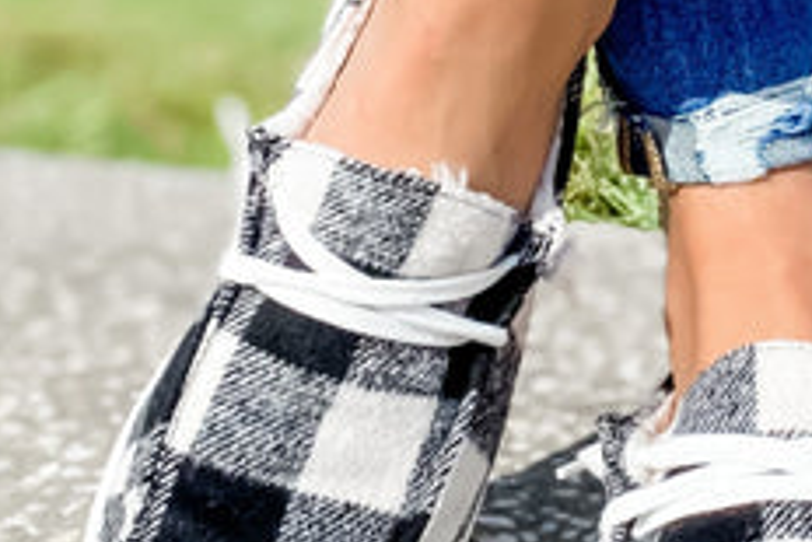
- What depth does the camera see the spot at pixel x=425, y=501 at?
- 745 mm.
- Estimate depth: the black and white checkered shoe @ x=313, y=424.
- 737 mm.
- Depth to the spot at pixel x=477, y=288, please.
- 746 mm.
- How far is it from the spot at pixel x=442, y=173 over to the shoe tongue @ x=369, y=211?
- 22 mm.
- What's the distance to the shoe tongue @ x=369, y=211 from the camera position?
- 730 mm.
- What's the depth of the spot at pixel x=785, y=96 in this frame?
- 800 mm.
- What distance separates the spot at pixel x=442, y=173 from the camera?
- 731 mm.
